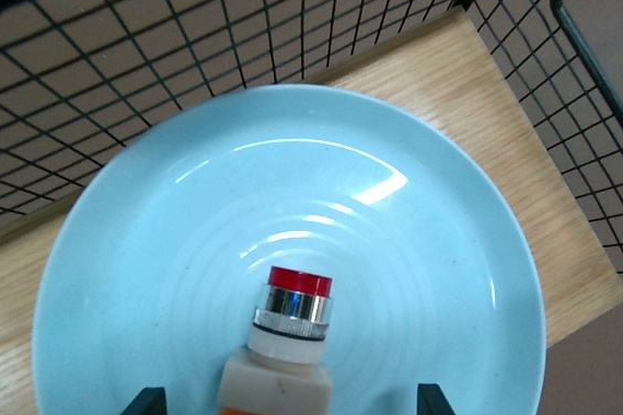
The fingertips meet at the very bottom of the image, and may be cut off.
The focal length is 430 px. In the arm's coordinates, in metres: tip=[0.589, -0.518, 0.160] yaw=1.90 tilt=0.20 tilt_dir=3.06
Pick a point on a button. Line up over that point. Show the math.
Button: at (285, 367)
Spot straight below the gripper: (294, 395)
Gap right in the image: about -0.003 m
Gap up in the image: about 0.012 m
Image right, in the arm's axes = (cos(yaw), sin(yaw)) = (cos(1.90), sin(1.90)) = (-0.323, 0.946)
Image up, in the arm's axes = (-sin(yaw), cos(yaw)) = (-0.946, -0.323)
Move = gap right * image right + gap up * image up = -0.003 * (-0.323, 0.946) + 0.012 * (-0.946, -0.323) = (-0.010, -0.007) m
Target = tip + move = (0.589, -0.518) + (-0.010, -0.007) = (0.579, -0.525) m
Distance to move = sqrt((-0.010)^2 + (-0.007)^2) = 0.012 m
Lined up before the move (within 0.02 m)? 0.012 < 0.02, so yes
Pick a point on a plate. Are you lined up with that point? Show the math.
Plate: at (120, 296)
Spot straight below the gripper: (294, 395)
Gap right in the image: about -0.070 m
Gap up in the image: about 0.040 m
Image right, in the arm's axes = (cos(yaw), sin(yaw)) = (cos(1.90), sin(1.90)) = (-0.323, 0.946)
Image up, in the arm's axes = (-sin(yaw), cos(yaw)) = (-0.946, -0.323)
Move = gap right * image right + gap up * image up = -0.070 * (-0.323, 0.946) + 0.040 * (-0.946, -0.323) = (-0.015, -0.079) m
Target = tip + move = (0.589, -0.518) + (-0.015, -0.079) = (0.574, -0.597) m
Distance to move = sqrt((-0.015)^2 + (-0.079)^2) = 0.080 m
Lined up (within 0.02 m)? 0.080 >= 0.02, so no
